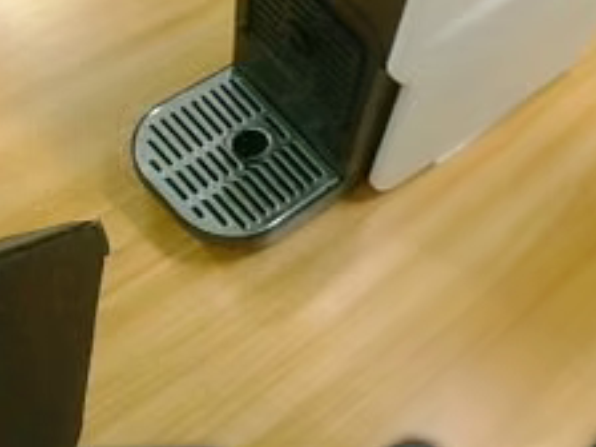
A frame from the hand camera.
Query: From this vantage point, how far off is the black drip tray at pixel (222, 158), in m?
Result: I'd estimate 0.376m.
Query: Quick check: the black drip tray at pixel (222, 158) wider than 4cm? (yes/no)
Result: Yes.
